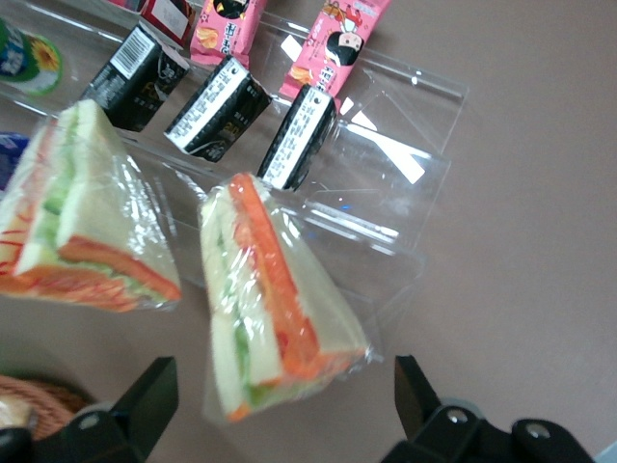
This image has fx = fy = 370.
In the wrist camera image, pointing straight at the sandwich located at (x=275, y=305) requires the gripper to move up.
The along-axis distance from the fingertips to the sandwich located at (x=275, y=305) works out to 2 centimeters.
